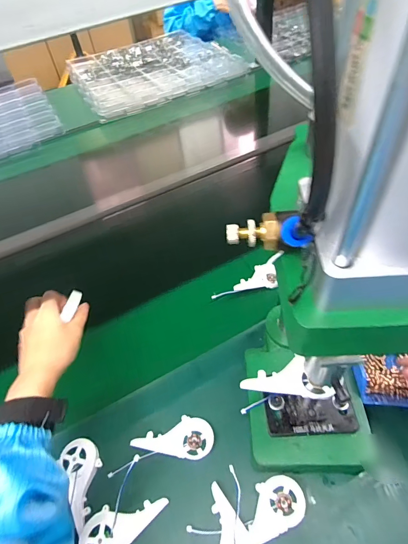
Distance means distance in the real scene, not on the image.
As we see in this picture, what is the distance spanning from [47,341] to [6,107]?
3.479 feet

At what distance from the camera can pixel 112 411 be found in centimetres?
44.8

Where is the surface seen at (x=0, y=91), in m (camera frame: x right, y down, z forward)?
(-0.725, -0.641, 1.178)

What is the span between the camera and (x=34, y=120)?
96.9cm

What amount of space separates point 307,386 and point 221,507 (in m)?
0.16

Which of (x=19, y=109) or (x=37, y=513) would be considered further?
(x=19, y=109)

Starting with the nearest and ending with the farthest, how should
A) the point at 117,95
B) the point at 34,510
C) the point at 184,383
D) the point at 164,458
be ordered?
1. the point at 34,510
2. the point at 164,458
3. the point at 184,383
4. the point at 117,95

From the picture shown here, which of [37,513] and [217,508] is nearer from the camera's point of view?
[37,513]

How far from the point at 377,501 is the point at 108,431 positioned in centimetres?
31.8

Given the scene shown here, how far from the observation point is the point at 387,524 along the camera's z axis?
0.34m

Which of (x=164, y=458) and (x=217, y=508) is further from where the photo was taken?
(x=164, y=458)

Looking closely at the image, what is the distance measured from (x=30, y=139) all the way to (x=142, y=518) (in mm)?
945

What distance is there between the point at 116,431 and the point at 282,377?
0.798 feet

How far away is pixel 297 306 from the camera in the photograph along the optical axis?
169 mm

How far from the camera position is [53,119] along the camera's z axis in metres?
0.96

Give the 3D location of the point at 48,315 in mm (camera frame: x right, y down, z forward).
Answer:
(-178, 50, 378)

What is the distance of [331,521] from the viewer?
0.35 metres

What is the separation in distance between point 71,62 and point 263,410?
1.30m

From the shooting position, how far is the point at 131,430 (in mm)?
428

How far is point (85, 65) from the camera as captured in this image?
1173mm

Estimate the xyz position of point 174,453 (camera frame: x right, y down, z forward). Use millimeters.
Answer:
(-35, 214, 391)

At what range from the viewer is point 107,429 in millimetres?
432

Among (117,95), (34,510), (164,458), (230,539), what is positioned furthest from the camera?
(117,95)
